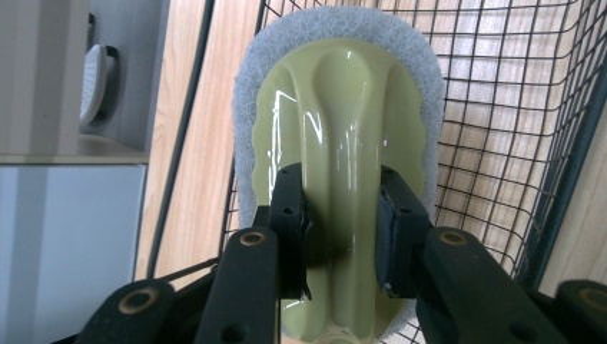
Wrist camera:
Q1. Estimate the distance between the camera and point <146, 227>. (Unit: centimeters)
A1. 37.0 cm from the camera.

Q2. Point <95, 136> vs point <108, 209>: is the first one nearer the camera? Write 1 for yes and 0 for no.
A2. 0

Q3. What's the z-distance of point <365, 297> from the camera? (Unit: centimeters)
A3. It's roughly 8.8 cm from the lens.

Q4. In this picture, how far from the camera is point <493, 65>? (Unit: centimeters)
A4. Depth: 17.5 cm.

Q5. is point <204, 53> behind point <30, 192> depth-wise
Write 1 for yes and 0 for no.
A5. 0

Q6. Checking: how far is point <146, 227> from point <365, 297>? (Unit: centimeters)
A6. Looks like 35.0 cm.

